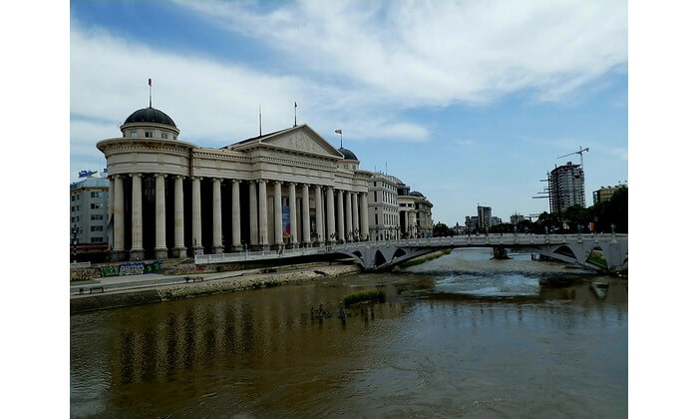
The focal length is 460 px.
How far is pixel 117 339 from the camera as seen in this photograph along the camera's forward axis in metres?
22.7

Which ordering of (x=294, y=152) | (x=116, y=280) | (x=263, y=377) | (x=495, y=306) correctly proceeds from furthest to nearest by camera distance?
1. (x=294, y=152)
2. (x=116, y=280)
3. (x=495, y=306)
4. (x=263, y=377)

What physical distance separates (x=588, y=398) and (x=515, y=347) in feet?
18.3

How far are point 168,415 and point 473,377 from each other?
9.88 metres

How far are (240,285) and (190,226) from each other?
19461 mm

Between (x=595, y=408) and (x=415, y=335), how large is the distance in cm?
970

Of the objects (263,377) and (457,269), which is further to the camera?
(457,269)

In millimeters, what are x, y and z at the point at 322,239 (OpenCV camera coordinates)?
(-3869, 4453, 67438)

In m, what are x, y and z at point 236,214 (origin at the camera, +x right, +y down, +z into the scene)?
(-13.94, 0.68, 57.22)

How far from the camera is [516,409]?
13250mm

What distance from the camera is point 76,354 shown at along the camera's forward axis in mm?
20188

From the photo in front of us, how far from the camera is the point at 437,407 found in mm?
13461

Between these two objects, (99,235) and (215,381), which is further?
(99,235)

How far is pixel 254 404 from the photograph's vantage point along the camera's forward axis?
14.1 metres

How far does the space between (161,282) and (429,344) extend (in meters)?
25.4

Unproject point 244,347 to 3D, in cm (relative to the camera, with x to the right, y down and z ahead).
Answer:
(-469, 621, 2072)

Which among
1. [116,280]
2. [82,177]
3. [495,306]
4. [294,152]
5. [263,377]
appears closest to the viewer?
[263,377]

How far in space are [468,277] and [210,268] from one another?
25751 mm

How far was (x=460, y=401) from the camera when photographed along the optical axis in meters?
13.9

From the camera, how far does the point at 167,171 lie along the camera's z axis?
50.2 m

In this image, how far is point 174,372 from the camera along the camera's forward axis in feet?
57.4

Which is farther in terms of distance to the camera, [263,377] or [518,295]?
[518,295]

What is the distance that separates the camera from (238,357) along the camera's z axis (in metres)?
19.1
